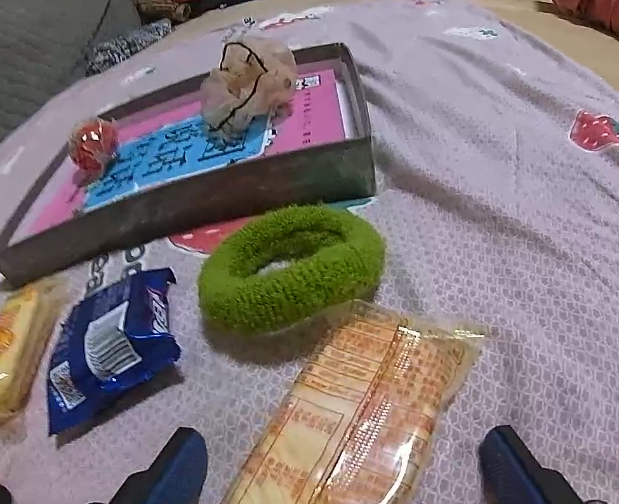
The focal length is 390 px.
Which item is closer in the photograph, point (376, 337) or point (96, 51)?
point (376, 337)

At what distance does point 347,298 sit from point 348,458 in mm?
59

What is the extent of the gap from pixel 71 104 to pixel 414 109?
0.671 meters

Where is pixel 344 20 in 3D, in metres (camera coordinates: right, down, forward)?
(0.045, -0.375, 0.544)

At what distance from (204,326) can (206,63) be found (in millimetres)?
471

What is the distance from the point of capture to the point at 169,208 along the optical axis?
223 mm

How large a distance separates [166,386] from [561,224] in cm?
18.7

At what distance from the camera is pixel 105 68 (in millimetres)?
1035

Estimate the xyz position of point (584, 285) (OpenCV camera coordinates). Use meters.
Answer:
(0.110, 0.009, 0.129)

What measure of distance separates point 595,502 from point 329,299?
9.9 cm

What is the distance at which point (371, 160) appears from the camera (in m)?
0.207

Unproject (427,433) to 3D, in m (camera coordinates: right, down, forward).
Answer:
(0.029, 0.045, 0.086)

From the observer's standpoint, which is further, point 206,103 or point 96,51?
point 96,51

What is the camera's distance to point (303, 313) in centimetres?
12.7

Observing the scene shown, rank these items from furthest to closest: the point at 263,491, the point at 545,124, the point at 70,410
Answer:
1. the point at 545,124
2. the point at 70,410
3. the point at 263,491

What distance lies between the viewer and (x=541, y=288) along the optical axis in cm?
13.3

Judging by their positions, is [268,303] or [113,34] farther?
[113,34]

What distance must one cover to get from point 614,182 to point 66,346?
0.293 meters

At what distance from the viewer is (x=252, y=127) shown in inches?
12.22

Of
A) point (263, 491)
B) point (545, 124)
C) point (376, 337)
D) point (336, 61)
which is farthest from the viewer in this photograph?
point (336, 61)

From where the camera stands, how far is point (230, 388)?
0.427 ft

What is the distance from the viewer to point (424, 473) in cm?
9.5

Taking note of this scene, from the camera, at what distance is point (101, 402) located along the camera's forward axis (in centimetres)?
13.2
